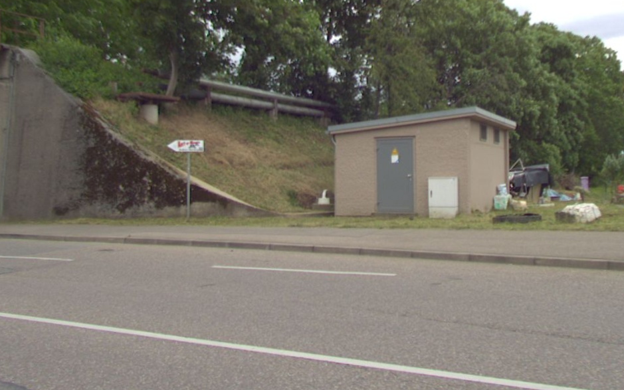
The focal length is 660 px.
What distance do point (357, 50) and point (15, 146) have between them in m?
18.8

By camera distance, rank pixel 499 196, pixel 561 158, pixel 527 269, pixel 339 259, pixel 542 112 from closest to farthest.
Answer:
pixel 527 269 < pixel 339 259 < pixel 499 196 < pixel 542 112 < pixel 561 158

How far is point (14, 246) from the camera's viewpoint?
16.5 meters

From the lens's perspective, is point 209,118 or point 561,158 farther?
point 561,158

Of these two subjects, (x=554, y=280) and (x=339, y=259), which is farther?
(x=339, y=259)

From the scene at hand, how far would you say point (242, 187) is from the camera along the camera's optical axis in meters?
21.9

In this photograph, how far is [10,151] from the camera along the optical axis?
2134cm

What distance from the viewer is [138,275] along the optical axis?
10.6 meters

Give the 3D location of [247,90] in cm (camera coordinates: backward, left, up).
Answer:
(-3210, 312, 493)

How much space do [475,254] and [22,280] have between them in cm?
719

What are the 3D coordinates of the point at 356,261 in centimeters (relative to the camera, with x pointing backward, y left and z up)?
(-1114, -75, -108)

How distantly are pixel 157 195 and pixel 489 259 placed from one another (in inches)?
477

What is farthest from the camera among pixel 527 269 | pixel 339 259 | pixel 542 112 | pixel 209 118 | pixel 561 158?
pixel 561 158

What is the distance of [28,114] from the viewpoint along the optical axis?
21.1m

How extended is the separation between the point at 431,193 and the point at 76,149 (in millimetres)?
10720

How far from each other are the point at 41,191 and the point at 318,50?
15656 millimetres

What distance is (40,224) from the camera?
67.0 feet

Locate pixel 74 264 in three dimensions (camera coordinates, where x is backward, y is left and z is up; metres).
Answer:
(-12.43, 4.40, -1.24)

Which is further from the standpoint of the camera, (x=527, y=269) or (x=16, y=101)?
(x=16, y=101)

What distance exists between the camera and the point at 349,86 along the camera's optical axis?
3548cm

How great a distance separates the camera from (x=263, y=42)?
82.2 feet

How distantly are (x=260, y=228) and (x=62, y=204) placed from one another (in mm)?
6605

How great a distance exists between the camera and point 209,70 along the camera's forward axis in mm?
23846
